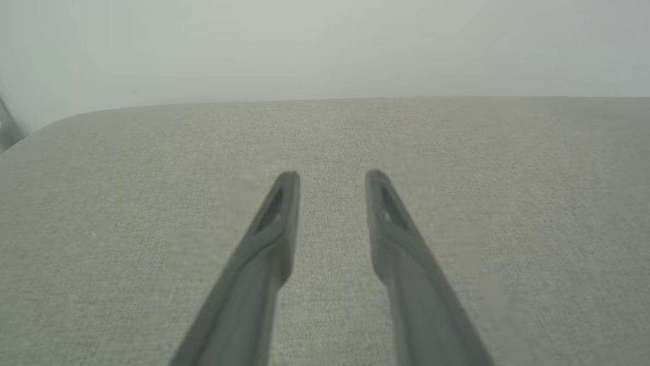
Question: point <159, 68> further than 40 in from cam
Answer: No

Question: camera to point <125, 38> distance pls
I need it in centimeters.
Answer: 60.6 cm or so.

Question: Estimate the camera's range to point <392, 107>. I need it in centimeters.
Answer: 44.7 cm.

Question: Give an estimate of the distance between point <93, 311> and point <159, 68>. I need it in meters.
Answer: That's roughly 0.540 m.

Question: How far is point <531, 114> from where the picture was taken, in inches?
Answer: I'd say 16.2 in.

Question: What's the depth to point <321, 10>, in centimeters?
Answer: 57.3 cm or so.

